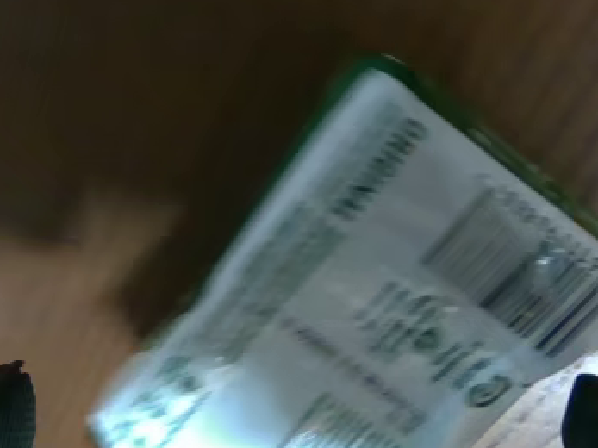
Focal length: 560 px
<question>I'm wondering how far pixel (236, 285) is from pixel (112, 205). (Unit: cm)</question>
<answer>4.6 centimetres</answer>
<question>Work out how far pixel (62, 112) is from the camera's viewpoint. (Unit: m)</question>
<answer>0.115 metres</answer>
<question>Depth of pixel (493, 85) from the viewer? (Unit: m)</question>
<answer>0.098 metres</answer>
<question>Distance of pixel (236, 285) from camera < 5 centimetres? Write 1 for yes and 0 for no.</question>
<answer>0</answer>
